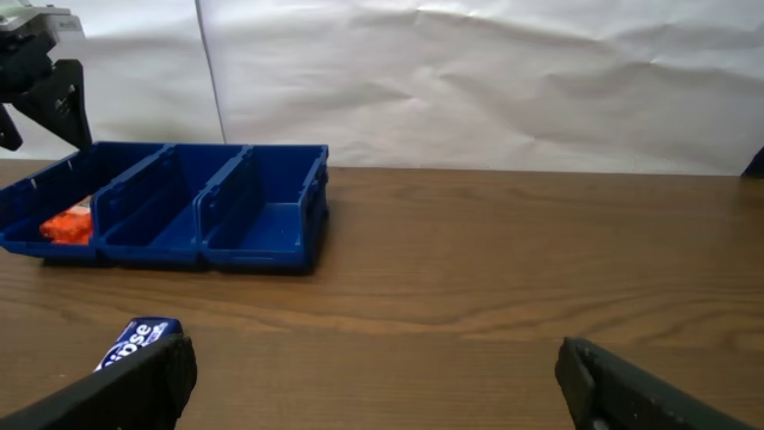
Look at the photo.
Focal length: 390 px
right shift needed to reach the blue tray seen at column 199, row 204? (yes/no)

No.

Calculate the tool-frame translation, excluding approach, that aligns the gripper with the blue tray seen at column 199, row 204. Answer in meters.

Left by 0.169 m, down by 0.084 m.

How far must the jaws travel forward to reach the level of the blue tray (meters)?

Roughly 0.243 m.

